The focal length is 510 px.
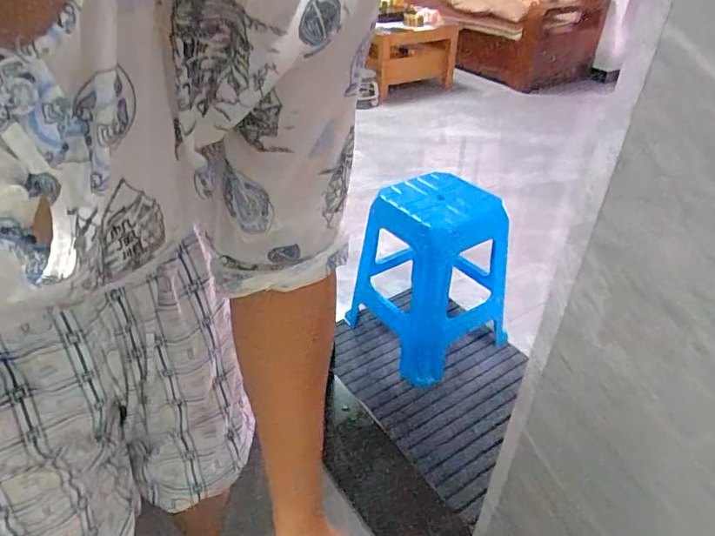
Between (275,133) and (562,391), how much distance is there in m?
0.35

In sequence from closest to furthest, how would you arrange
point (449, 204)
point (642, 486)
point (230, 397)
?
point (642, 486)
point (230, 397)
point (449, 204)

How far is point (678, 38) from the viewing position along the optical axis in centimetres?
31.1

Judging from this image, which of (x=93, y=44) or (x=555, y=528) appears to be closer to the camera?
(x=93, y=44)

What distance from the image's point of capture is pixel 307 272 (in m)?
0.39

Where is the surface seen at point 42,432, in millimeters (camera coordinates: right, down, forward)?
(-319, 167, 512)

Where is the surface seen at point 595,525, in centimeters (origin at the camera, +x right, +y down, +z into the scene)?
(23.6, 25.6, 50.3)

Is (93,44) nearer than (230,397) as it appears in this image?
Yes

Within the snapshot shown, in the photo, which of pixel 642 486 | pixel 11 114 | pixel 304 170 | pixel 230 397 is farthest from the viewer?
pixel 230 397

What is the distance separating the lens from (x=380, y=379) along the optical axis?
1.53 metres

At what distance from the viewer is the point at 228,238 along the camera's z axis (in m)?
0.38

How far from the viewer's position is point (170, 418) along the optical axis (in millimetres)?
625

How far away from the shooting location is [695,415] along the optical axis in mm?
384

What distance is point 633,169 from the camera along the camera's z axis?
1.173 feet

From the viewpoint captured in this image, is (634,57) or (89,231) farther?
(634,57)

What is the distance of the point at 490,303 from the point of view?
1.50 meters

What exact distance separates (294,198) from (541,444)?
1.249ft

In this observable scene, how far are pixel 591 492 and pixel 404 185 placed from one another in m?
1.06

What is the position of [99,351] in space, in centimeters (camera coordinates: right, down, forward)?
(-26.8, 8.7, 52.5)

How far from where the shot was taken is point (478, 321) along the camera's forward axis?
1543mm

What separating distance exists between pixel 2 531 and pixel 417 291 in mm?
1075

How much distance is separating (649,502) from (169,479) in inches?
21.75

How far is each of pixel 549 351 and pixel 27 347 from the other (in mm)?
488
